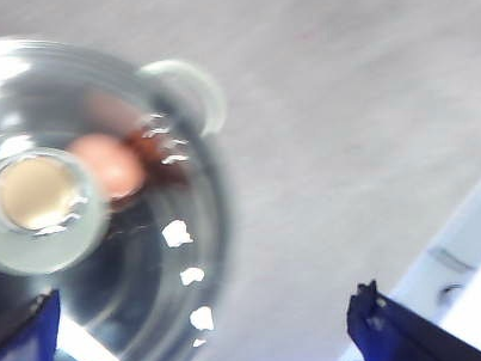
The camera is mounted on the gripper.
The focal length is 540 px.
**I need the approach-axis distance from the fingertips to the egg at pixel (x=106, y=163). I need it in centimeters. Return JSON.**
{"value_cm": 28.5}

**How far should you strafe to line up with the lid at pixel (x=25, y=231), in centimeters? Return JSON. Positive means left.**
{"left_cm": 9.4}

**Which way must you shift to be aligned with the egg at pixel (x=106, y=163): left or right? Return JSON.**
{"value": "left"}

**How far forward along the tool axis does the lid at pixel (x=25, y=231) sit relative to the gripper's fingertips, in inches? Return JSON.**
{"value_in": 5.7}

